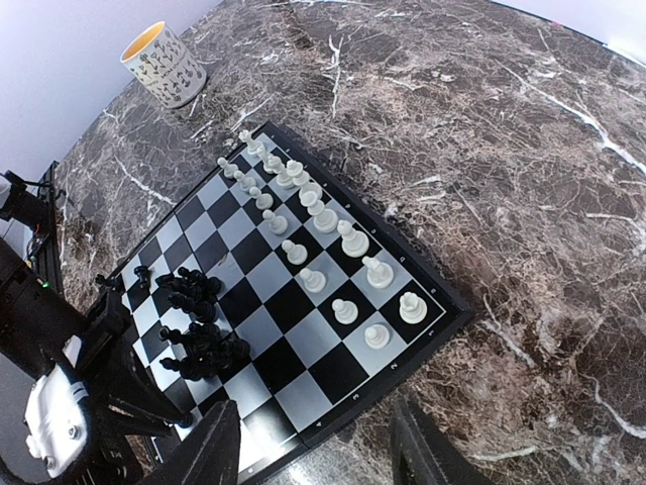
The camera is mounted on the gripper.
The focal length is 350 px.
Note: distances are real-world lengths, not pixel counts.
How far is the spot at pixel (44, 140) located from the spot at pixel (279, 395)?
roughly 0.841 meters

How far is the spot at pixel (365, 346) located from the spot at pixel (67, 231)?
roughly 0.538 meters

How far is the spot at pixel (173, 420) located from the spot at pixel (91, 138)?
roughly 0.654 meters

does the spot at pixel (91, 138) sit further than 1.4 meters away from the lens
True or false?
false

Quick one: the spot at pixel (279, 395) nearer the lens than the spot at pixel (413, 51)? True or false?
true

Say the depth of the spot at pixel (67, 231).
roughly 0.490 meters

How far is the spot at pixel (173, 420) from me, looking through this camera?
roughly 0.215 meters

